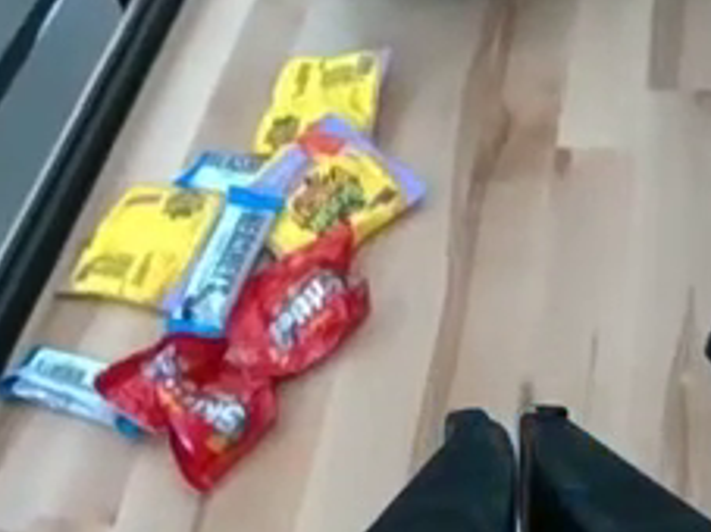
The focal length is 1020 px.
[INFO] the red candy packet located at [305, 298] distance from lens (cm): 49.7
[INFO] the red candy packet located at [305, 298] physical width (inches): 2.9
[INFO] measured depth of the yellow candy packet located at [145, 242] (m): 0.551
